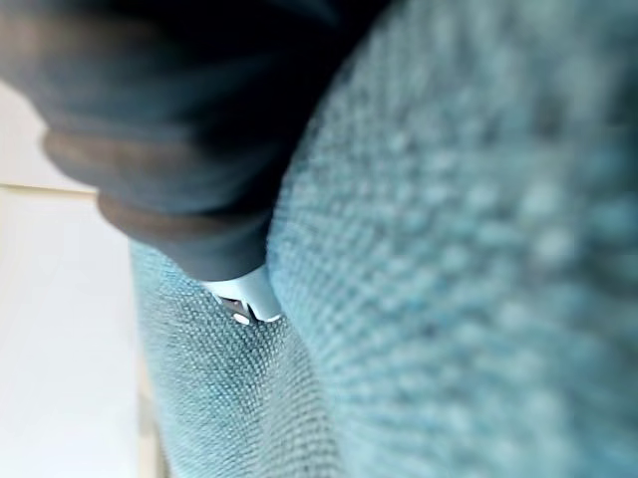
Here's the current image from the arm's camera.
i need the depth for the surface at <302, 380> From the look of it, the surface at <302, 380> is 3.1 in from the camera.
Could you check which is nearer to the camera, the surface at <577, 155> or the surface at <171, 187>? Of the surface at <171, 187> and the surface at <577, 155>, the one nearer the lens is the surface at <577, 155>.
Give the 3D distance separating the surface at <302, 380> and the surface at <413, 325>. A straight line from the surface at <302, 380> to the surface at <413, 325> would be 1.7 in long.
Which is nearer in depth, the surface at <220, 208> or the surface at <413, 325>? Of the surface at <220, 208> and the surface at <413, 325>, the lower depth value goes to the surface at <413, 325>.
does the surface at <170, 249> exceed 1.7 in in distance from the camera yes
Measure the surface at <171, 187> to the surface at <457, 444>, straight line. The distance separating the surface at <171, 187> and the surface at <457, 444> is roughly 2.4 in.
distance the surface at <220, 208> and the surface at <170, 249> distance from the surface at <220, 208> to the surface at <170, 249> is roughly 0.8 in
